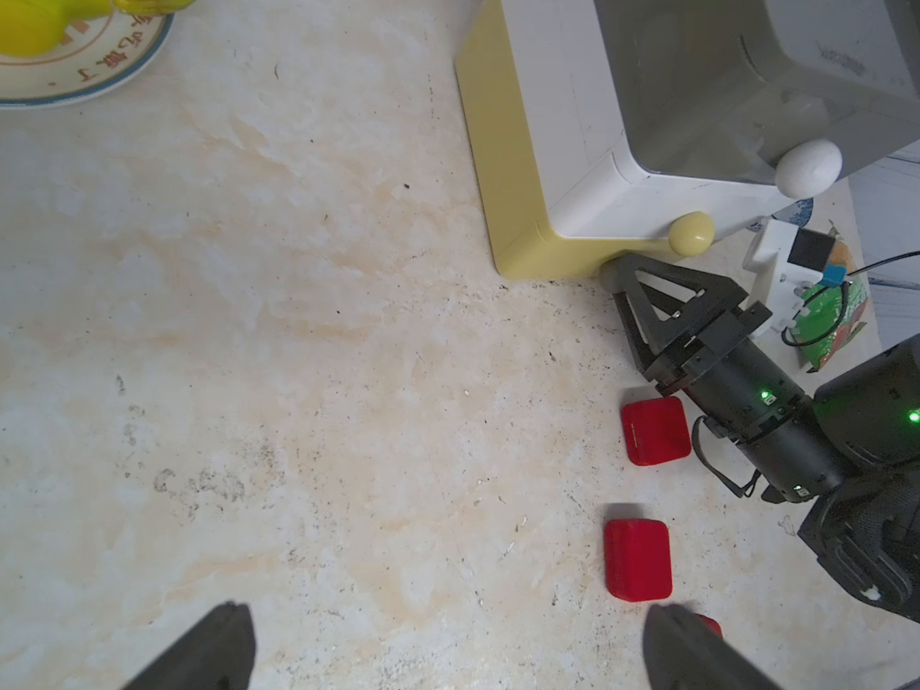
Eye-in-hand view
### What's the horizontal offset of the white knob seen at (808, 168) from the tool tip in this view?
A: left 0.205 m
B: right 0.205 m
B: right 0.205 m

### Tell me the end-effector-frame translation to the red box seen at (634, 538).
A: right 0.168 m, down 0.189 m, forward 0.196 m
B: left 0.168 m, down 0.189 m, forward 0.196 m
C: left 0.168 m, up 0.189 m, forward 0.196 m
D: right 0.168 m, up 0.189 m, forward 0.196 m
A: right 0.168 m, down 0.189 m, forward 0.196 m

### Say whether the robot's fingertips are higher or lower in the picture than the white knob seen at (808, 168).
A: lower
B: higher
A: lower

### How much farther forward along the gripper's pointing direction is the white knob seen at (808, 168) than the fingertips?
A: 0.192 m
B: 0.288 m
A: 0.192 m

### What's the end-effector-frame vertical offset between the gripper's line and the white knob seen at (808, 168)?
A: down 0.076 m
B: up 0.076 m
B: up 0.076 m

